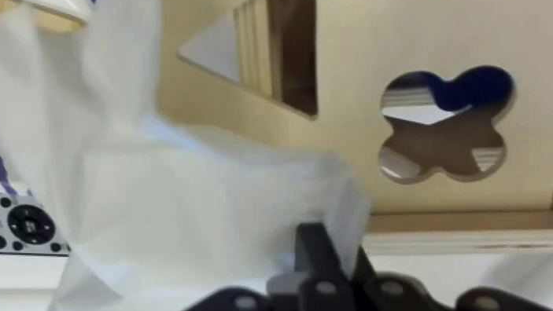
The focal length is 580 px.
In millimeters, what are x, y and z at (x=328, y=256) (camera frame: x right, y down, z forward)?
(13, 26, 146)

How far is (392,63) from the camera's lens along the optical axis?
0.567 ft

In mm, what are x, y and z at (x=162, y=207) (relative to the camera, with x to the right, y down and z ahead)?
(-33, 15, 164)

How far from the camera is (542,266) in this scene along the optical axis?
0.357 m

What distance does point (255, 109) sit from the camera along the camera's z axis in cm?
18.0

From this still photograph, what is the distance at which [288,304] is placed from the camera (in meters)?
0.129

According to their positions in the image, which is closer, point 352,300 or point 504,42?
point 352,300

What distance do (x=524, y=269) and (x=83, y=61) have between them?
302mm

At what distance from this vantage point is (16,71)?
16.2 cm

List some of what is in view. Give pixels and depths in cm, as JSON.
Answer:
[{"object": "napkin", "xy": [182, 205], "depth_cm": 16.4}]

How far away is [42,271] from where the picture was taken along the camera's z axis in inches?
15.01

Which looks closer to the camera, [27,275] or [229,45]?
[229,45]

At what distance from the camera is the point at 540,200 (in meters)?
0.191

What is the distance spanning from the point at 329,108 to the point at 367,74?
0.049 feet

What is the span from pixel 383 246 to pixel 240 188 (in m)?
0.064

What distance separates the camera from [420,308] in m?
0.121

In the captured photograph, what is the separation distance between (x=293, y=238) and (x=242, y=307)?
5.2 centimetres
